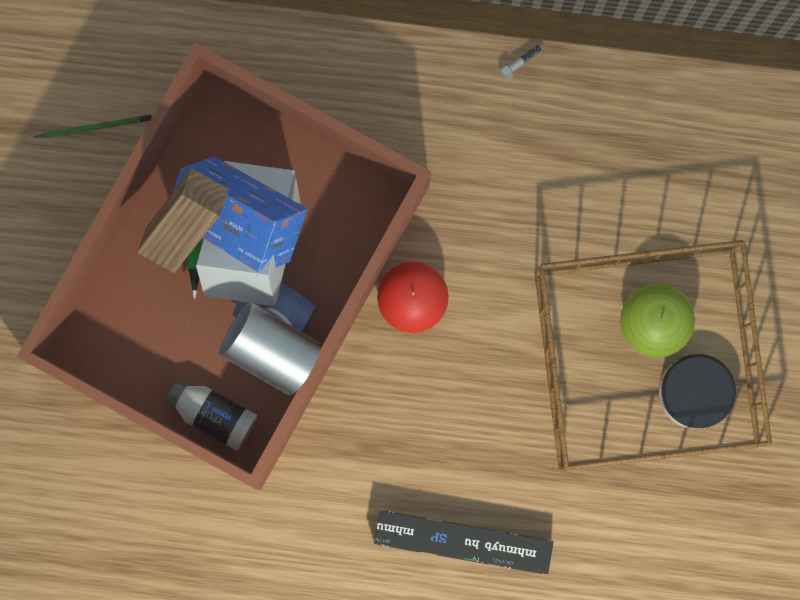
**Question:** Based on this photo, what's the distance between the box at (464, 542) and the mug at (270, 347)?
A: 13 cm
B: 20 cm
C: 32 cm
**Answer:** C: 32 cm

**Question:** Based on this photo, what's the distance between the spot at pixel (11, 434) and the bolt at (518, 62)?
A: 28 cm
B: 116 cm
C: 45 cm
D: 72 cm
**Answer:** D: 72 cm

**Question:** Based on this photo, what's the distance between the can at (697, 391) and the spot at pixel (391, 271)?
A: 66 cm
B: 37 cm
**Answer:** B: 37 cm

**Question:** Based on this photo, what's the distance between the spot at pixel (49, 364) and the spot at pixel (636, 79)?
A: 75 cm
B: 347 cm
C: 162 cm
**Answer:** A: 75 cm

**Question:** Based on this photo, what's the distance between the spot at pixel (568, 522) and the spot at pixel (238, 583)?
A: 26 cm
B: 38 cm
C: 57 cm
D: 85 cm
**Answer:** B: 38 cm

